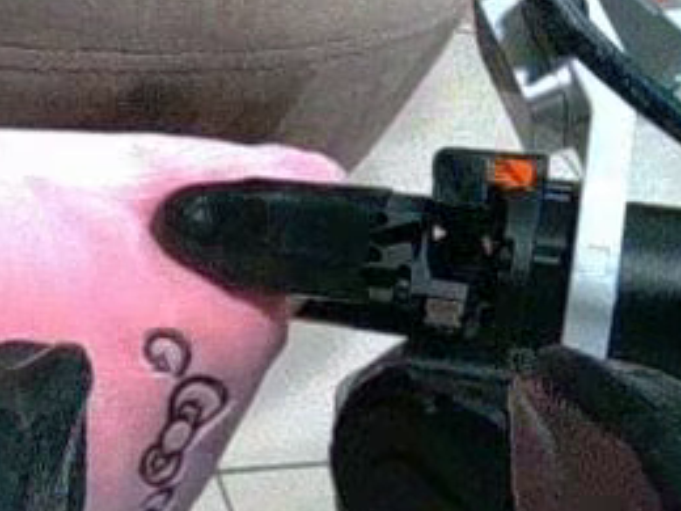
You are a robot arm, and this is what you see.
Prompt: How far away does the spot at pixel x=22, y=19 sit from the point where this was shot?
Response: It's roughly 31.8 cm from the lens.

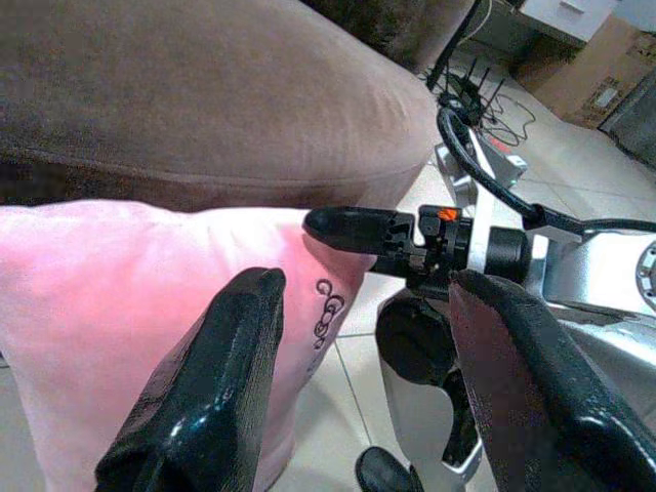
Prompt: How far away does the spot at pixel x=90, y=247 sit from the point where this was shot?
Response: It's roughly 22.5 cm from the lens.

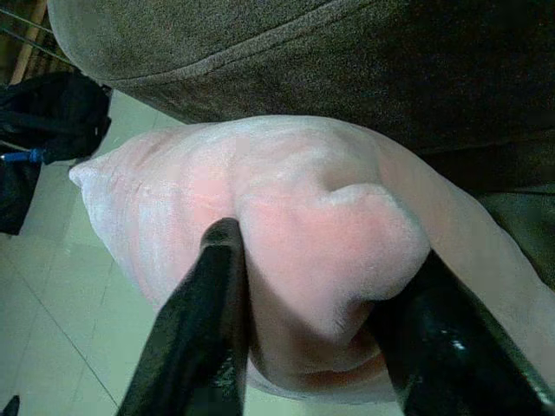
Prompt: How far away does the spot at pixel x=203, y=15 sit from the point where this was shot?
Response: It's roughly 15.8 cm from the lens.

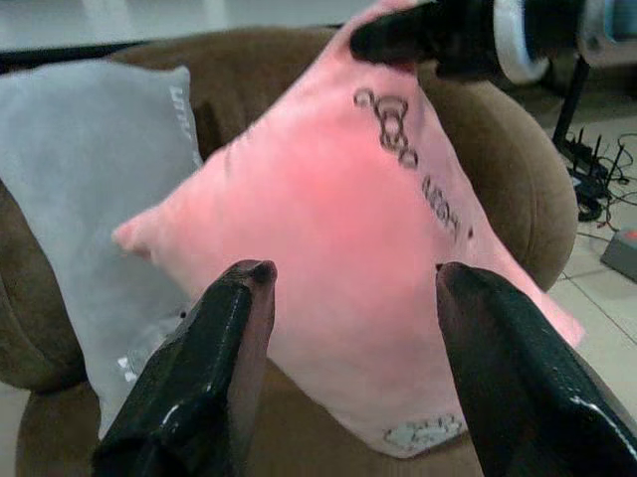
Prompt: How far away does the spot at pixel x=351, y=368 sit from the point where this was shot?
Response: It's roughly 34.7 cm from the lens.

